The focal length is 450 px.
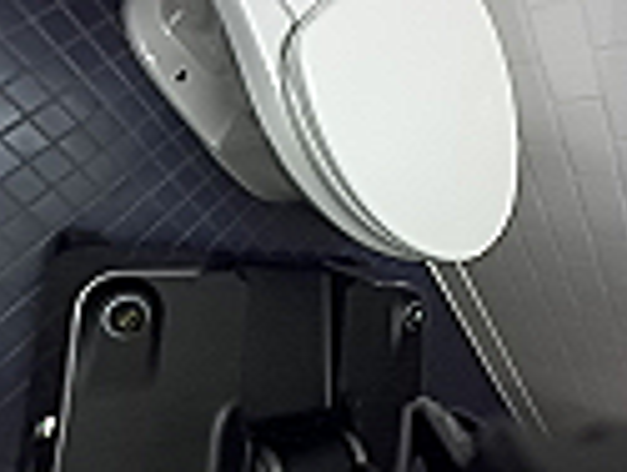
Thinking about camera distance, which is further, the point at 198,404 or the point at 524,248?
the point at 524,248

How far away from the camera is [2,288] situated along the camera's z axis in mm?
751

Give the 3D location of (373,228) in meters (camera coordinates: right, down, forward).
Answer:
(0.077, -0.009, 0.569)

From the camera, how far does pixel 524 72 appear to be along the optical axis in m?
0.711

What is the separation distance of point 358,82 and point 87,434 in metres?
0.531

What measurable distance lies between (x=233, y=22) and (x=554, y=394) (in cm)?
150.8

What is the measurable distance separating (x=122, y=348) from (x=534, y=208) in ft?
2.629

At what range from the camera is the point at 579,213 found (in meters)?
0.840

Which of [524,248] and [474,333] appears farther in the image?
[474,333]

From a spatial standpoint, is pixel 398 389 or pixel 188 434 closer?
pixel 188 434

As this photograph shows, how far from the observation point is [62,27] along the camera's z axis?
768 millimetres

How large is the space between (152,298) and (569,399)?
1.387m

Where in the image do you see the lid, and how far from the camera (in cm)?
(398, 112), 54.8 cm

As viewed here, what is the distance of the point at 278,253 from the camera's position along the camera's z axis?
40.55 inches

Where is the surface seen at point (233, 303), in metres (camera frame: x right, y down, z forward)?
(-0.118, 0.101, 0.679)

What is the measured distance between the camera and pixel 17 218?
2.477 feet

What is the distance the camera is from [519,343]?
4.425ft

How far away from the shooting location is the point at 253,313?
2.442 feet
